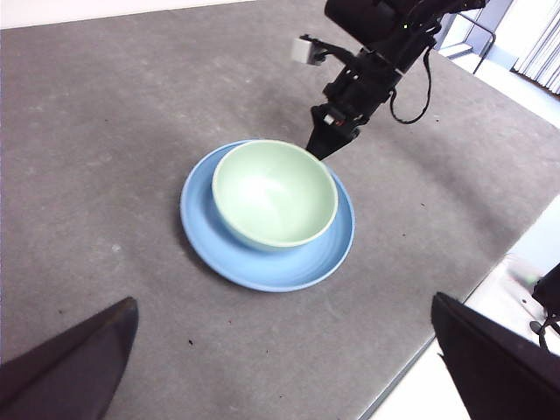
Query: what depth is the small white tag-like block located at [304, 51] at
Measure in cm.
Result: around 47.9 cm
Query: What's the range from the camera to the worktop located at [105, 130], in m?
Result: around 0.550 m
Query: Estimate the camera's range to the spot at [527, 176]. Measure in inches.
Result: around 28.0 in
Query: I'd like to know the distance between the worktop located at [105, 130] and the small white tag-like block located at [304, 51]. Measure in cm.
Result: around 29.1 cm
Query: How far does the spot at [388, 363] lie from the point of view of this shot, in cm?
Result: around 41.4 cm
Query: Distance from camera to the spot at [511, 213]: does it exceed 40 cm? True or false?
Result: true
